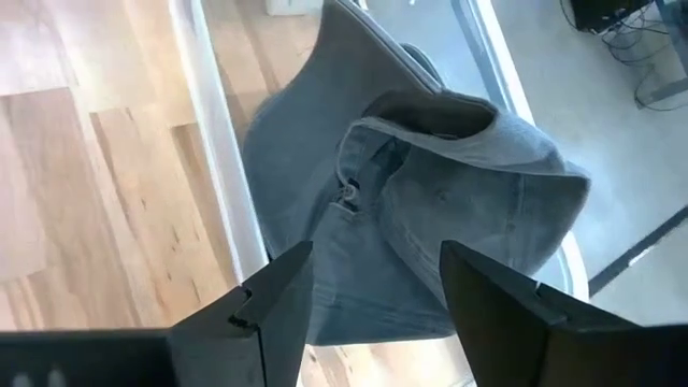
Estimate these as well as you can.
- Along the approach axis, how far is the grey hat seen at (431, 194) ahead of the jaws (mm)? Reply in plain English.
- Looking down the gripper's axis, the fingertips are behind the grey hat seen at (431, 194) by 89 mm.
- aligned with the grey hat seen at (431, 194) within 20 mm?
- No.
